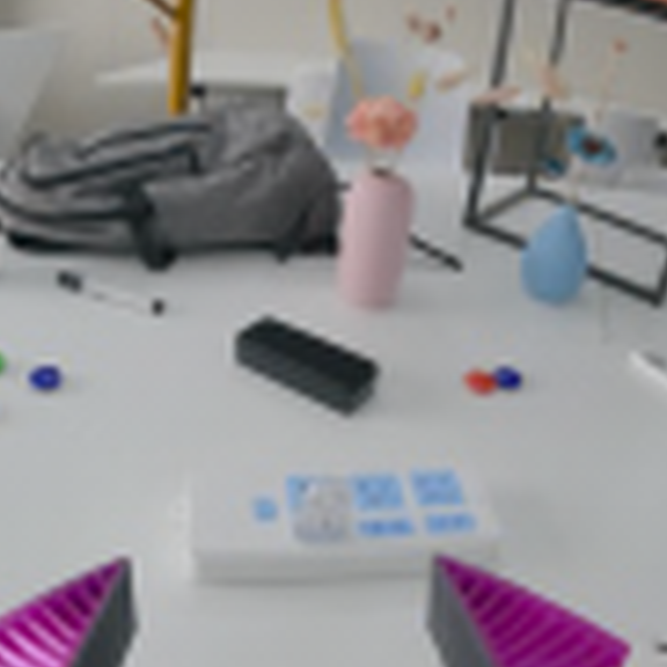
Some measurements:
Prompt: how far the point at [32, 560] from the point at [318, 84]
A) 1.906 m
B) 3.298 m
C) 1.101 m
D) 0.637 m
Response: A

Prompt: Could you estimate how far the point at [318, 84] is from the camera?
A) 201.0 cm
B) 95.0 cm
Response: A

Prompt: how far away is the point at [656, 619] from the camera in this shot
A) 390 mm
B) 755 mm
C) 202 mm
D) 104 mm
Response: A

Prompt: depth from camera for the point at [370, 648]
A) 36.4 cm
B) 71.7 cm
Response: A

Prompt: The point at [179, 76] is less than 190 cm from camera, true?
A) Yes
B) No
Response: A

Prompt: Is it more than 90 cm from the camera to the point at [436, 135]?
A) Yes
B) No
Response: A

